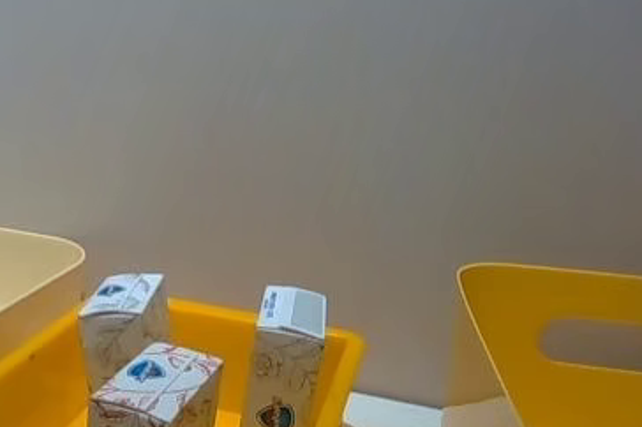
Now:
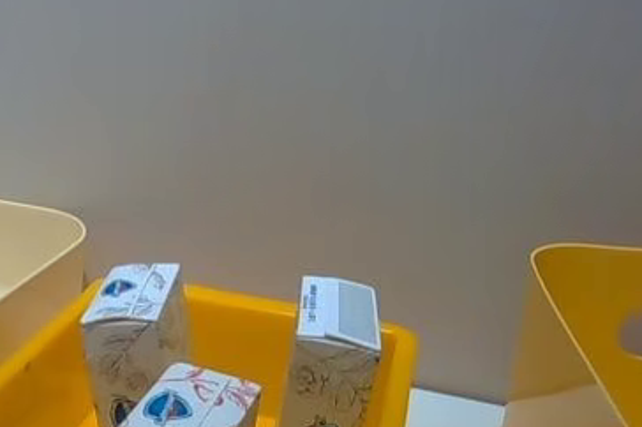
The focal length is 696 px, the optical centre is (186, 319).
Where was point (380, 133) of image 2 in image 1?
[335, 171]
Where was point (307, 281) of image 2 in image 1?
[269, 289]
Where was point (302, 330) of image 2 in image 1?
[261, 323]
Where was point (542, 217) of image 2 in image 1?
[472, 243]
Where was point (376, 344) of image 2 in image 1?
[321, 335]
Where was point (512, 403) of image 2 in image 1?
[446, 398]
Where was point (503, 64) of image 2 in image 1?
[434, 115]
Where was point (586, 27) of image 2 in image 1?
[498, 86]
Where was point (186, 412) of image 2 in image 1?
[160, 374]
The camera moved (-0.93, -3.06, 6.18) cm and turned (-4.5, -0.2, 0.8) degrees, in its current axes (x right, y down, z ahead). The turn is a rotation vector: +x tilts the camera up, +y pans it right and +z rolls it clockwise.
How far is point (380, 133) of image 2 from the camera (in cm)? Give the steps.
Match in image 1: (335, 171)
Lens distortion: small
With the camera's turn undone = (335, 171) rotated by (4.5, 0.2, -0.8) degrees = (338, 110)
Disparity in x = 338 − 380 = -42 px
Pixels from centre = 338 − 186 = 152 px
Depth = (focal length × move right − pixels from centre × move ahead) ÷ disparity = (696 × (-0.93) − 152 × 6.18) ÷ (-42) = (-647.28 − 939.36) ÷ (-42) = -1586.64 ÷ (-42) = 37.8 cm
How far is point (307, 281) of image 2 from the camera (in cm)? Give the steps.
Match in image 1: (269, 289)
Lens distortion: small
With the camera's turn undone = (269, 289) rotated by (4.5, 0.2, -0.8) degrees = (271, 233)
Disparity in y = 233 − 281 = -48 px
Pixels from centre = 233 − 319 = -86 px
Depth = (focal length × move down − pixels from centre × move ahead) ÷ disparity = (696 × (-3.06) − (-86) × 6.18) ÷ (-48) = (-2129.76 − (-531.48)) ÷ (-48) = -1598.28 ÷ (-48) = 33.3 cm
